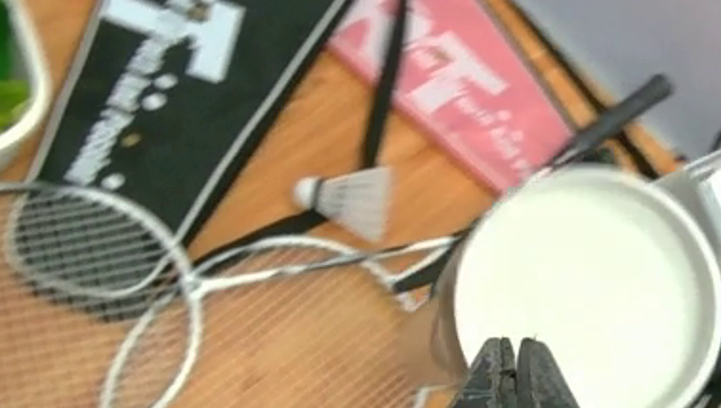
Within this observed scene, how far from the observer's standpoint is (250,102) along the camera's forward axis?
2.396ft

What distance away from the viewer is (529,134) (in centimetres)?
80.6

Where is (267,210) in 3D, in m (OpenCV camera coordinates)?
(-0.071, 0.006, 0.698)

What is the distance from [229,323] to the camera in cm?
63.8

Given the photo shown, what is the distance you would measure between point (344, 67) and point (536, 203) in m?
0.615

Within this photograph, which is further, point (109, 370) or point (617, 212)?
point (109, 370)

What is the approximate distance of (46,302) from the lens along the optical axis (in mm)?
612

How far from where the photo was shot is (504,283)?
0.633 feet

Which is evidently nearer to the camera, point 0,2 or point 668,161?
point 0,2

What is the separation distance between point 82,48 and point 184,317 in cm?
23.9

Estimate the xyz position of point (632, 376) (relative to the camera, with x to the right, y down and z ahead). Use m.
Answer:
(0.064, 0.041, 0.184)

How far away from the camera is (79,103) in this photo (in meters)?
0.683

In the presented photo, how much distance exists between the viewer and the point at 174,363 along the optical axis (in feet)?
2.001

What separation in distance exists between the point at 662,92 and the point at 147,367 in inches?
23.20

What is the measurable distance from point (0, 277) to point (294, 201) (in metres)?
0.217

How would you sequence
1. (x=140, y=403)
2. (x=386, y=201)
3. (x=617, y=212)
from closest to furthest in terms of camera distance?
(x=617, y=212)
(x=140, y=403)
(x=386, y=201)

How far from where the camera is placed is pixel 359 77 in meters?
0.796

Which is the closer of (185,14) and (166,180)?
(166,180)

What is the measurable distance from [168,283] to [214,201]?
83mm

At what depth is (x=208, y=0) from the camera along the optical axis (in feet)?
2.522

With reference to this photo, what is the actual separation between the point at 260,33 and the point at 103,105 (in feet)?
0.506

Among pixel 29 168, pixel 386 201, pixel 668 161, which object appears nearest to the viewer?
pixel 29 168

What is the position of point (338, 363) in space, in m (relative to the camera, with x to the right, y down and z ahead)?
(-0.015, 0.123, 0.643)
